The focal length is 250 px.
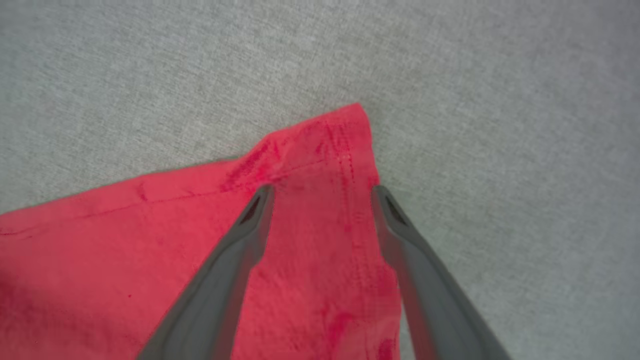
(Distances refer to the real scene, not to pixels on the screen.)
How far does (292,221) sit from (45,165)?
0.126 meters

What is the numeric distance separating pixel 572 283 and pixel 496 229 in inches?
2.60

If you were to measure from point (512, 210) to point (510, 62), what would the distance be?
0.247 feet

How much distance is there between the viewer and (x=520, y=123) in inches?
4.75

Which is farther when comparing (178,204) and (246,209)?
(178,204)

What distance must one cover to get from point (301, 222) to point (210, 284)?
2.41 inches

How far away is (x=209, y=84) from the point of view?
112 millimetres

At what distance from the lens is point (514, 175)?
12.4 centimetres

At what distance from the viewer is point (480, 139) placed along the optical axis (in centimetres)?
12.1

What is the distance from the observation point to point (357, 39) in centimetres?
11.2

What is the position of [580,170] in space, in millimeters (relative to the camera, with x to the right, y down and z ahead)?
(142, -3, 126)

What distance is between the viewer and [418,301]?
0.064 m

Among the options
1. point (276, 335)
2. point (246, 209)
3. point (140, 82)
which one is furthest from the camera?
point (276, 335)

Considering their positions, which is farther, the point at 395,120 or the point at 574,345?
the point at 574,345

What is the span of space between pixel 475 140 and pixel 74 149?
19.7 cm

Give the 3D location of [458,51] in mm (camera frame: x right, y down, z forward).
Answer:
(67, -60, 115)

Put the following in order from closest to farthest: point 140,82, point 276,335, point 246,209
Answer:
1. point 246,209
2. point 140,82
3. point 276,335

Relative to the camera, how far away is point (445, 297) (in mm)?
62

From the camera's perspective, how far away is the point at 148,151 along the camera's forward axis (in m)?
0.115

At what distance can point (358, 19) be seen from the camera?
0.364 feet

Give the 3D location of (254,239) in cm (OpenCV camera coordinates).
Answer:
(-2.1, 2.0, 8.0)

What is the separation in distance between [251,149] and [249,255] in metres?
0.054
